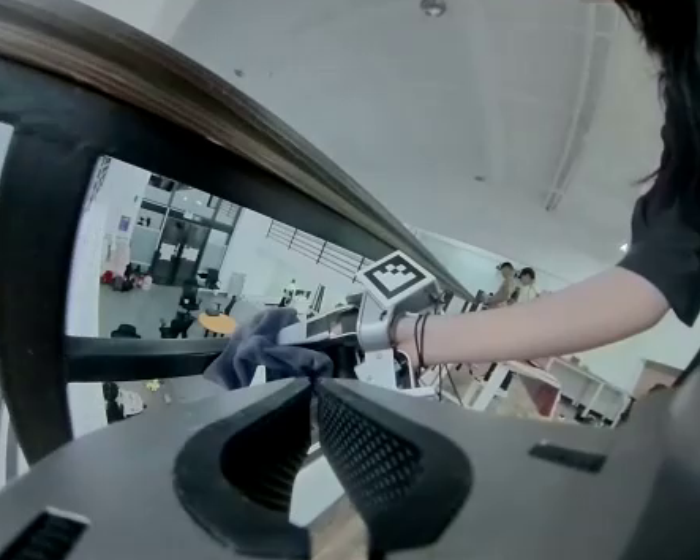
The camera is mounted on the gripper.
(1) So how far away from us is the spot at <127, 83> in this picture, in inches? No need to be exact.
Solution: About 3 in.
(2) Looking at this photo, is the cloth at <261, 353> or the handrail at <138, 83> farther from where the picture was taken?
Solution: The cloth.
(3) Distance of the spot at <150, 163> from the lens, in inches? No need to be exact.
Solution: About 5 in.
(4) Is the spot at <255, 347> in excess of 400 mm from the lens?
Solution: No.
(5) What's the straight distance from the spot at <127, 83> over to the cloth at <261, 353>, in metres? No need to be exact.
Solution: About 0.27 m.
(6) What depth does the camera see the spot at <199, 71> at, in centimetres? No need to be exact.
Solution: About 11 cm.
